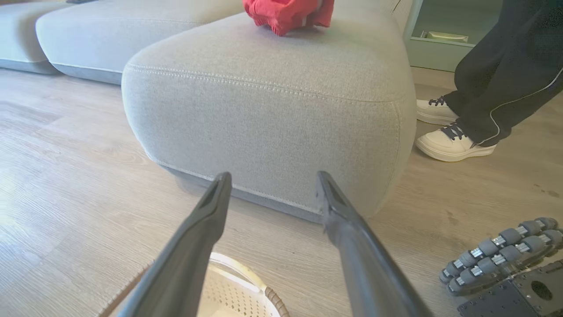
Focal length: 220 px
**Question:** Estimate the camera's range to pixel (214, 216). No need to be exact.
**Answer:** 0.08m

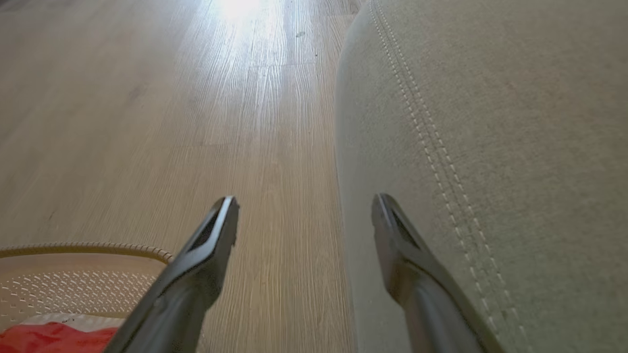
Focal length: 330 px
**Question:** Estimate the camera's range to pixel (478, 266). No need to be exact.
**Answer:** 0.15m

